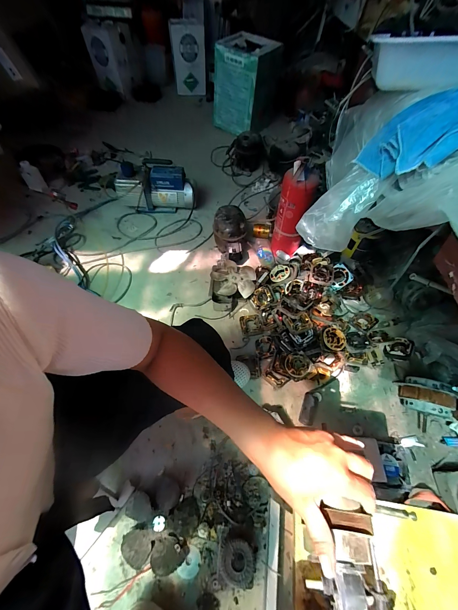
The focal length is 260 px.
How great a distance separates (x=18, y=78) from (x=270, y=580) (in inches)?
86.09

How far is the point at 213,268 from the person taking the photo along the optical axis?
1115mm

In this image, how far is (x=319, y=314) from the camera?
2.918 ft

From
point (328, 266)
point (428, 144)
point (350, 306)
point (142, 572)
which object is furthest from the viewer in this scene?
point (350, 306)

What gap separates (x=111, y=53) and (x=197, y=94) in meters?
0.64

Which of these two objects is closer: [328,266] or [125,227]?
[328,266]

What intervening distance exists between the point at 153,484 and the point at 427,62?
1.12 m

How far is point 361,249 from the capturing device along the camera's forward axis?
1093 mm

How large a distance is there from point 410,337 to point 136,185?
4.228 ft

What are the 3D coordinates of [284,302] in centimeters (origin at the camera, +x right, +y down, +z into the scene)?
(18.6, -0.7, 85.9)

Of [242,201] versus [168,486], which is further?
[242,201]

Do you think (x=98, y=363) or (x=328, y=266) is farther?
(x=328, y=266)

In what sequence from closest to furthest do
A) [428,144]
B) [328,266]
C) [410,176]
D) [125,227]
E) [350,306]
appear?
[428,144] < [410,176] < [328,266] < [350,306] < [125,227]

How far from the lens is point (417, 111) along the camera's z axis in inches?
17.70

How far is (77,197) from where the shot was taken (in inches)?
53.12

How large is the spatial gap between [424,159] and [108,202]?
1272 millimetres

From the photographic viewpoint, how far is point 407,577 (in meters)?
0.31

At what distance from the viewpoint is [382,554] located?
32.4 cm

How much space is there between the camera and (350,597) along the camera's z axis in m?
0.26

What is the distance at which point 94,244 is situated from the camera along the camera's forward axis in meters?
1.22

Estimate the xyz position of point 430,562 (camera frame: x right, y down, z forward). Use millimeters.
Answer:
(252, 323, 320)

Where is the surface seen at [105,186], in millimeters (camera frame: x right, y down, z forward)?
(-646, -620, 1337)

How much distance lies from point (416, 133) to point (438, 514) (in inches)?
22.50
